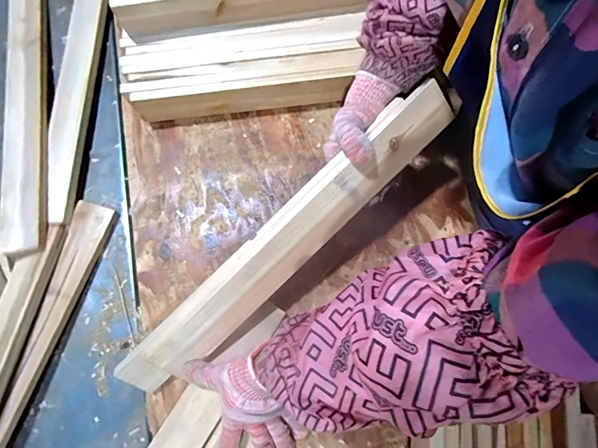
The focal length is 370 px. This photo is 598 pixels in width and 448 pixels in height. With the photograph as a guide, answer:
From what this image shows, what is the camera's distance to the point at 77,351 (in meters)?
0.501

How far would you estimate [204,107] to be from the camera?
0.550m

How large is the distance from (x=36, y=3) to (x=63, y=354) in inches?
22.81

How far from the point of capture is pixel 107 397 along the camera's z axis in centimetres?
48.8

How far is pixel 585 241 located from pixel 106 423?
56.4 cm

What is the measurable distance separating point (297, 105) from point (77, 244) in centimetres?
38.7

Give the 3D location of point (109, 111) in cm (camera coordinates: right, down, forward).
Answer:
(-30.9, -18.3, 59.4)

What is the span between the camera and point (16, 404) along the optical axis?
17.75 inches

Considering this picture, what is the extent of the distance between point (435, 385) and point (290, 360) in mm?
142

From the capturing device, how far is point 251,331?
485 mm

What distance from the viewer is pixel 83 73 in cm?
60.8

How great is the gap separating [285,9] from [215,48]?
11.6 cm

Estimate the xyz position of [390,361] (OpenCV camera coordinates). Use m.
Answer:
(0.055, 0.083, 0.218)

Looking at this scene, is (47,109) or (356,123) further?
(47,109)

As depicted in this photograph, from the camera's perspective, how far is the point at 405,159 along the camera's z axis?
0.449 m

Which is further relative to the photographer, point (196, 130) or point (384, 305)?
point (196, 130)

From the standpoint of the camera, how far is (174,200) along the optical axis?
1.780ft

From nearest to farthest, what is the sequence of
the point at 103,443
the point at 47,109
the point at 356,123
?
1. the point at 356,123
2. the point at 103,443
3. the point at 47,109

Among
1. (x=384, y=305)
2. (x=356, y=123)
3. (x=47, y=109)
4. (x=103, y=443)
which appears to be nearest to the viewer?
(x=384, y=305)

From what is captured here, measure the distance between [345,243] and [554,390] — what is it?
0.332 metres

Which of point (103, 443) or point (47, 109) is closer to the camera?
point (103, 443)

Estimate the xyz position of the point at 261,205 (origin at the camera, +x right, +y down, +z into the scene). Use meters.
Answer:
(-0.056, -0.027, 0.543)

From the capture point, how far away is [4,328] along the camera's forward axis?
470mm
